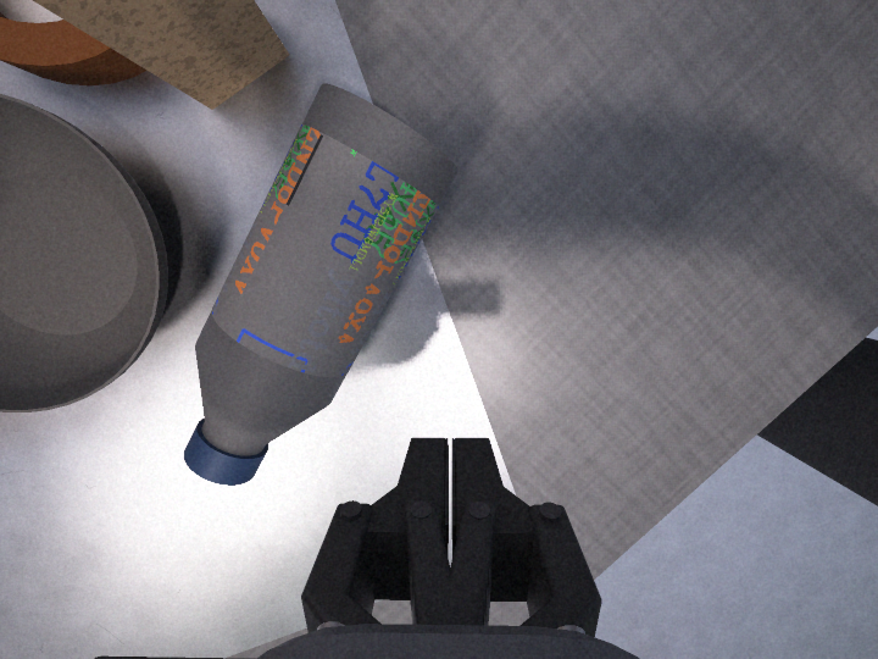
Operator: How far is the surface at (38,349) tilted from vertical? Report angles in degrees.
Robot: 56°
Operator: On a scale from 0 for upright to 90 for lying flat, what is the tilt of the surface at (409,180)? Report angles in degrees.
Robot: 59°
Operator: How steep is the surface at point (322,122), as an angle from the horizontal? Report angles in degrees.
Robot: 41°
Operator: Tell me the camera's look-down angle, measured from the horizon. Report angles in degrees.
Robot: 77°
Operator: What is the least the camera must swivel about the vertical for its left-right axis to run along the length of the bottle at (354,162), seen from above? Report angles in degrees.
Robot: 60°
